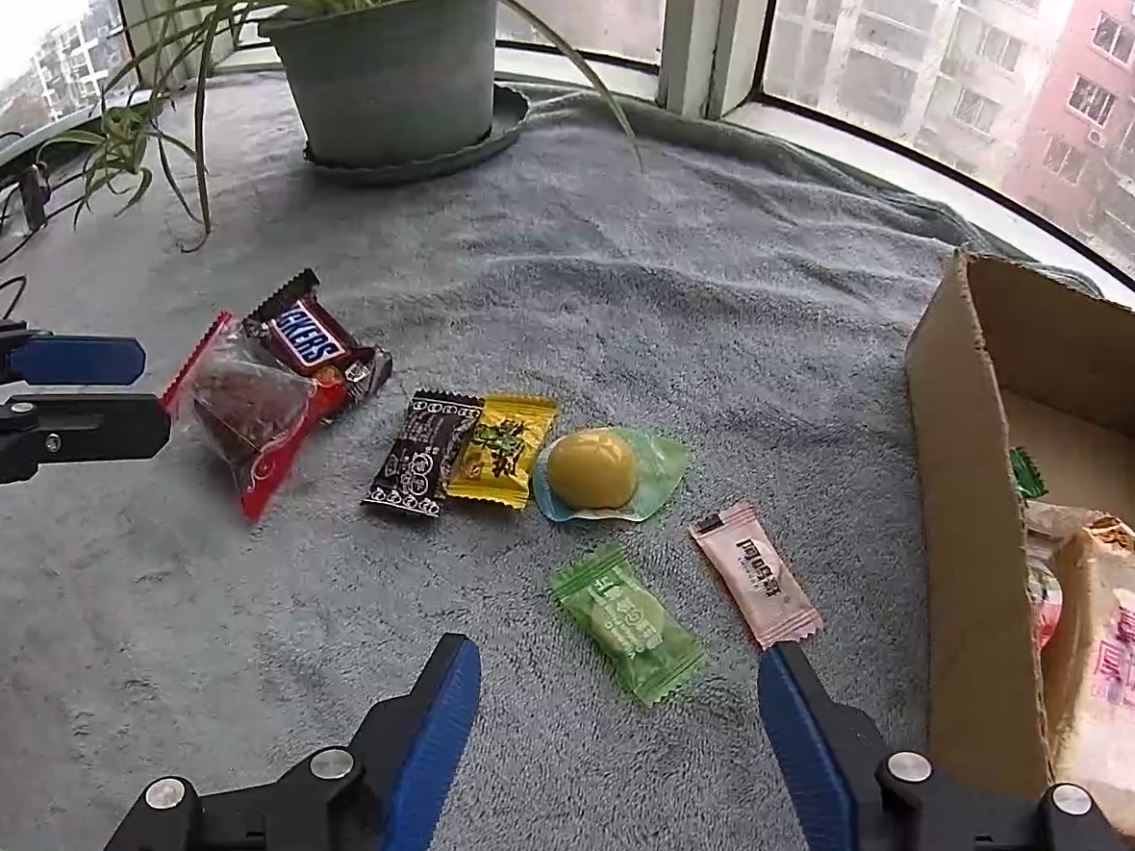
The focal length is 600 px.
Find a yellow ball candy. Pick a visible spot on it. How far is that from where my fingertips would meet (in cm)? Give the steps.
Where the fingertips would meet: pixel (617, 664), depth ≈ 12.9 cm
Yellow ball candy: pixel (591, 470), depth ≈ 17.8 cm
Ahead = object depth - fingertip depth = 17.8 - 12.9 = 4.9 cm
Right of the fingertips ≈ -0.8 cm
Down from the fingertips ≈ -4.6 cm
Straight-line distance = √(ahead² + right² + down²) = √(4.9² + (-0.8)² + (-4.6)²) = 6.8 cm
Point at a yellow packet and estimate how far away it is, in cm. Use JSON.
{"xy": [494, 466], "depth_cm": 18.3}
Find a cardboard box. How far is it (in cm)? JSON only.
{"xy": [1029, 362], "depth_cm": 20.7}
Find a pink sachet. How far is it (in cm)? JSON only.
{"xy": [730, 536], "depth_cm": 18.0}
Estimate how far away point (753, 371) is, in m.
0.219
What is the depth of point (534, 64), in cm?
36.3
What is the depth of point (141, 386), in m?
0.209
